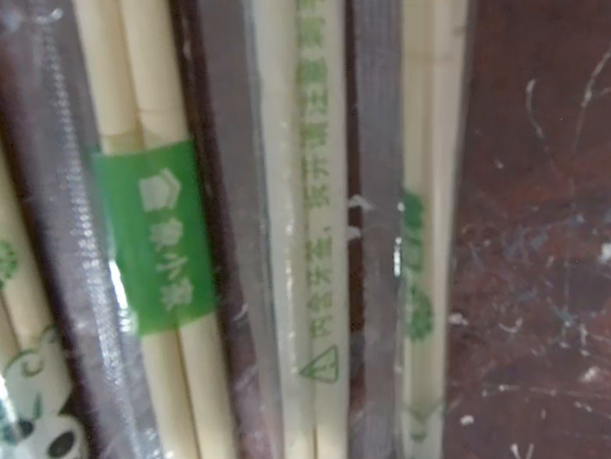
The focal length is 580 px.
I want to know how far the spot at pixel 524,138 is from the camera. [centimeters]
Approximately 8.7 cm.
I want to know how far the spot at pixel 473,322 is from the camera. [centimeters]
Approximately 10.2 cm.
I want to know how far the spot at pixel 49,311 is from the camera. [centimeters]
Approximately 9.9 cm.
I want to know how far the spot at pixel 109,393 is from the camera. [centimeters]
Approximately 10.4 cm.
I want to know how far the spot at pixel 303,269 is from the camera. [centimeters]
Approximately 9.2 cm.
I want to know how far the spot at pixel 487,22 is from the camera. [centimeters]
Approximately 8.0 cm.
